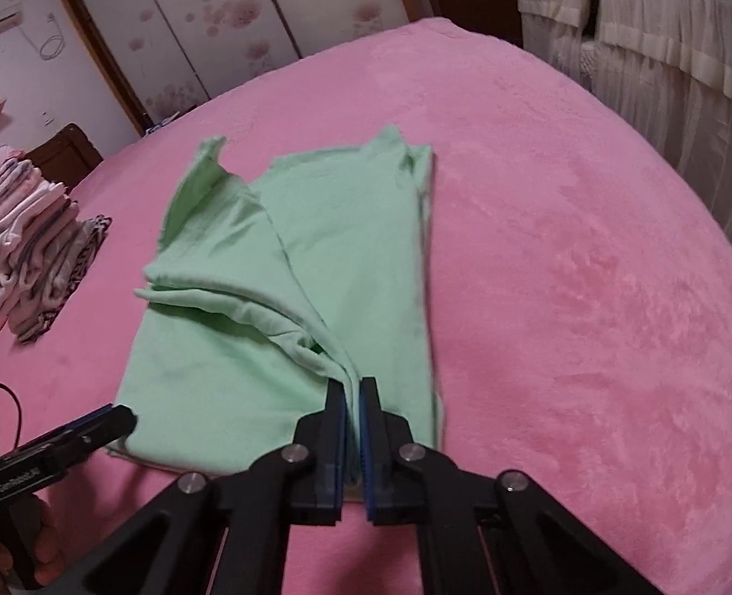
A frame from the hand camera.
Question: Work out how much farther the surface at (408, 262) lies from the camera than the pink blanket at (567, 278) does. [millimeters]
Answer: 35

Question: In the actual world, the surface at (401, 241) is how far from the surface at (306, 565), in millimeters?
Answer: 187

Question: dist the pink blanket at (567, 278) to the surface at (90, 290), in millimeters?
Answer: 569

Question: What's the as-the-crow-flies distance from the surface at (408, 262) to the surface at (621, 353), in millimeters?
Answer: 130

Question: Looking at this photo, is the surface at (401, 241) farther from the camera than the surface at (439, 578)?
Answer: Yep.

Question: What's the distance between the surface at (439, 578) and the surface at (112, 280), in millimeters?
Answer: 488

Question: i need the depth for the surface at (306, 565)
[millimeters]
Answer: 112

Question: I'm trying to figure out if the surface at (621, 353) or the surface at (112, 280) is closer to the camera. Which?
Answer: surface at (621, 353)

